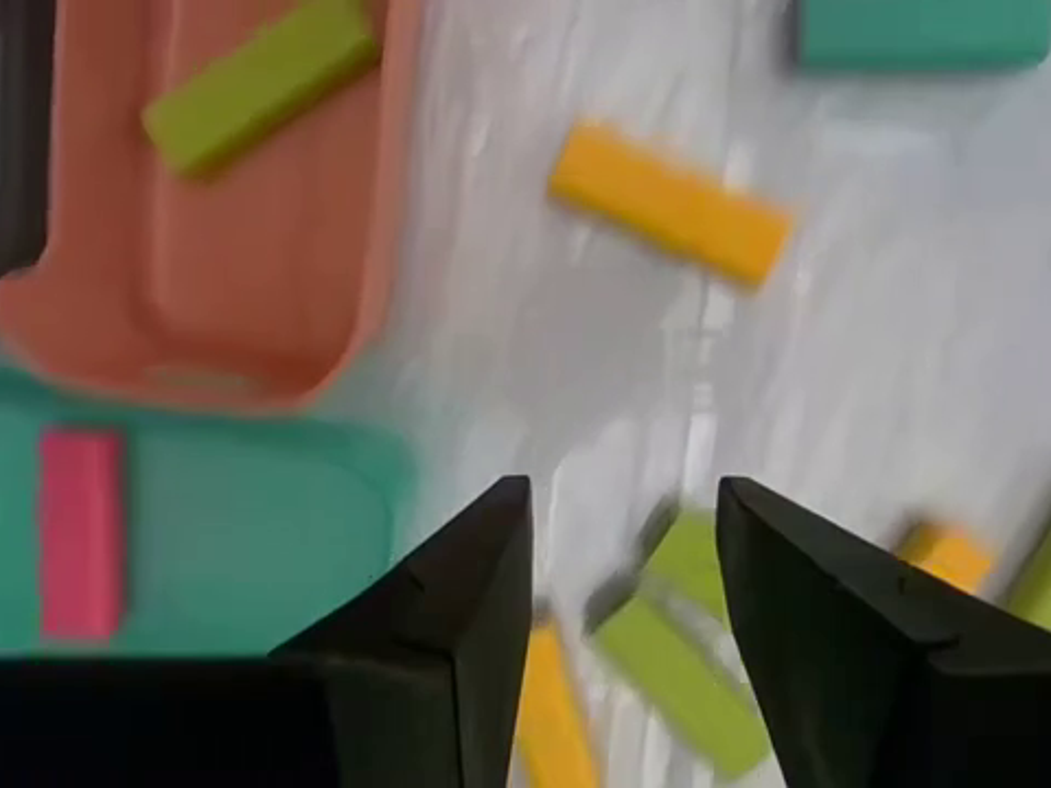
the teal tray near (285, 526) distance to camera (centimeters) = 26
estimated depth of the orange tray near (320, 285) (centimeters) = 25
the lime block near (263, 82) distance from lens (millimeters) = 224
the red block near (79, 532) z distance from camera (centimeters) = 25
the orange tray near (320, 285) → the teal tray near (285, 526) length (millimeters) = 89
